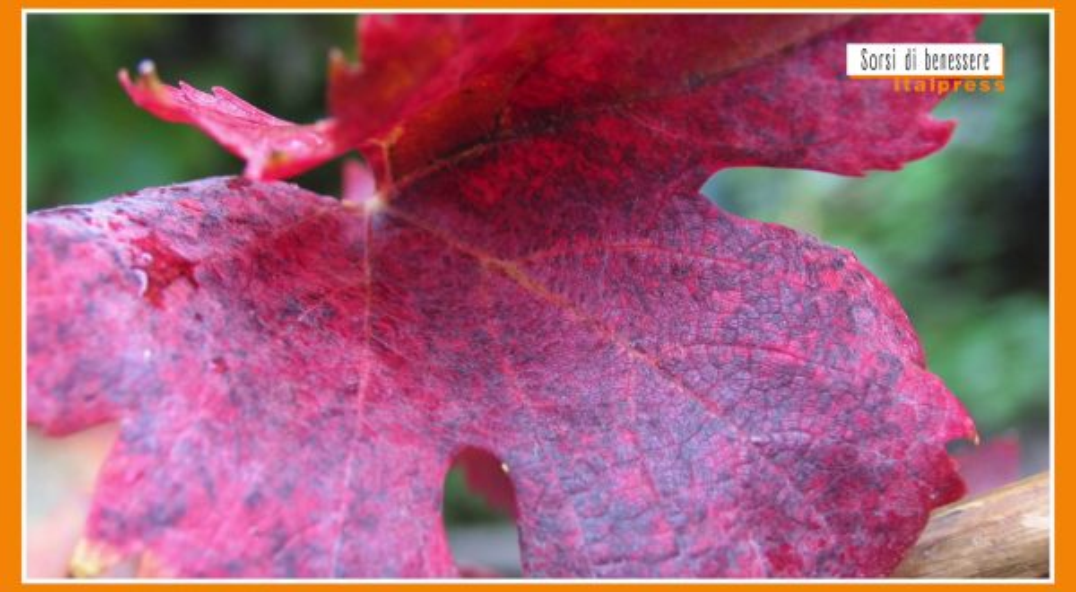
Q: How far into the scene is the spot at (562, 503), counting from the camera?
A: 18.5 cm
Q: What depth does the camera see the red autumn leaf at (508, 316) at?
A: 20.0 cm
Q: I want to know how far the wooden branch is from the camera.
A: 20.5 cm
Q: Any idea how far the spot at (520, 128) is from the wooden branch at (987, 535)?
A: 8.0 cm
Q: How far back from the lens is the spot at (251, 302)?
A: 18.8 cm
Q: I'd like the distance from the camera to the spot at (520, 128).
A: 20.6 cm
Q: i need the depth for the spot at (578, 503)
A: 18.5 cm
